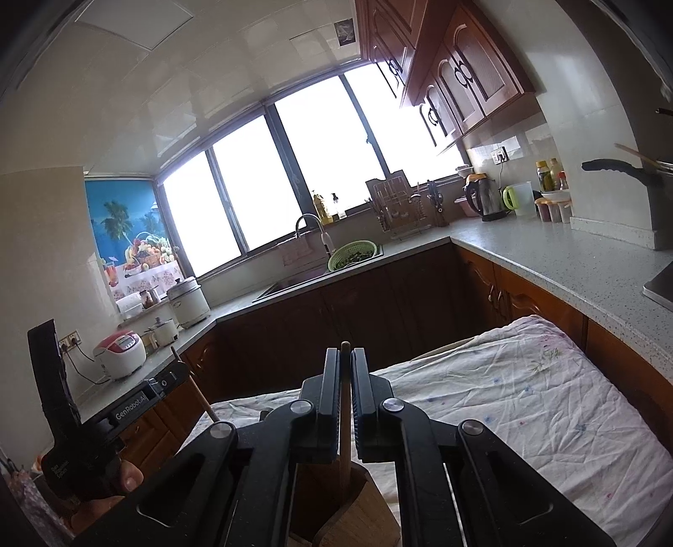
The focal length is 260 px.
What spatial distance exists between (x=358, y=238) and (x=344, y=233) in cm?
10.1

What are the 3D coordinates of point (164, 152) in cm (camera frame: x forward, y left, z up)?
(168.6, 159.6, 123.4)

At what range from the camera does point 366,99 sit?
5.406 ft

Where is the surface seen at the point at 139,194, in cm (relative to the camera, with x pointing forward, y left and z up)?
(172.8, 186.6, 87.1)

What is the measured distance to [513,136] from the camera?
95.4 cm

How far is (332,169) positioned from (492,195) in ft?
3.979

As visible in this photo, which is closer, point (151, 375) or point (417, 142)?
point (151, 375)

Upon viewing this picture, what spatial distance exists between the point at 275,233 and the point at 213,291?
751 mm

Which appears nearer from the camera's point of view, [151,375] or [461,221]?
[151,375]

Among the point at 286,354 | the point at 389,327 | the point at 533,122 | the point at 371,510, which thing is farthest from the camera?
the point at 286,354

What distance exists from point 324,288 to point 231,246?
1.249m

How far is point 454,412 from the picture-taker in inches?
12.14

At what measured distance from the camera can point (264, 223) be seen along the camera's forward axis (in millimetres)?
2051

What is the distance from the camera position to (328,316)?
1.369 meters

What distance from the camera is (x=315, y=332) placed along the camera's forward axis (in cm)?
141.0

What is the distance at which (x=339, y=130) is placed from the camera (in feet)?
5.764

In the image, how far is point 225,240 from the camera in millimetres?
2121
